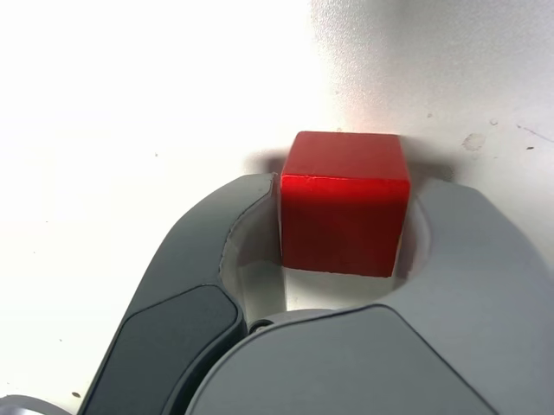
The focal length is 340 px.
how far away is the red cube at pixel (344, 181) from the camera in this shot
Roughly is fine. 10cm.
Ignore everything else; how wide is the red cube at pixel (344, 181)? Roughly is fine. 4cm.
